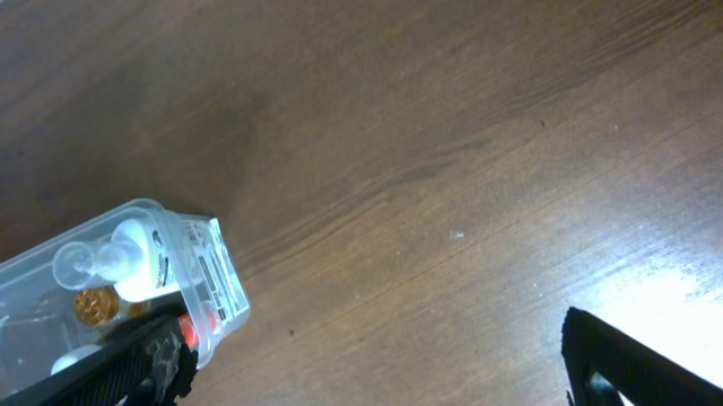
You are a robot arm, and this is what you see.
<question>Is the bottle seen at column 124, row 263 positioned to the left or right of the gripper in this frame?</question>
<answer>left</answer>
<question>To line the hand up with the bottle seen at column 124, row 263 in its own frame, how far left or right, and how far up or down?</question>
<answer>Left: 6.5 inches and down: 2.9 inches.</answer>
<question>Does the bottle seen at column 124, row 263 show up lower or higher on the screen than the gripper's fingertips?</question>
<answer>Higher.</answer>
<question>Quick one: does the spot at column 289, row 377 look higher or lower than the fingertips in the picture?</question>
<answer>Lower.</answer>
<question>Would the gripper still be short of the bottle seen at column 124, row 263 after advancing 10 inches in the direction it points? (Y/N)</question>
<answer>N.</answer>
